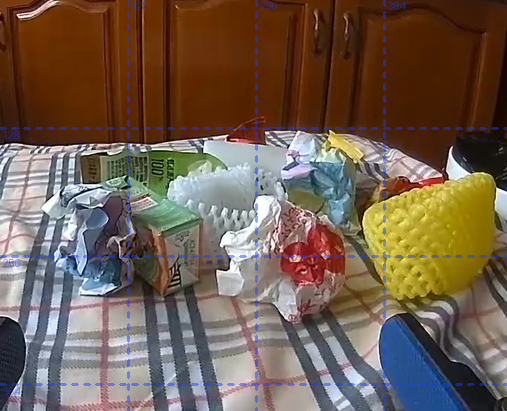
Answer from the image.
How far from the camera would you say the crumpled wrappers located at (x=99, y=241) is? 26.9 cm
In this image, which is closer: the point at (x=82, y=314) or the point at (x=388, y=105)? the point at (x=82, y=314)
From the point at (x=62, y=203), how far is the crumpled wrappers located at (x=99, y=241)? 3.5 cm
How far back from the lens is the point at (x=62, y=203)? 26.4 cm
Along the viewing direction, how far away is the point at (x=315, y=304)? 27.3 cm
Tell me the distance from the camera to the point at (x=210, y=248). 31.5 cm
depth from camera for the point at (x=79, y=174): 41.1 cm
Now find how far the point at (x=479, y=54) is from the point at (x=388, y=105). 27.9 cm
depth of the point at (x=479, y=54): 93.5 cm
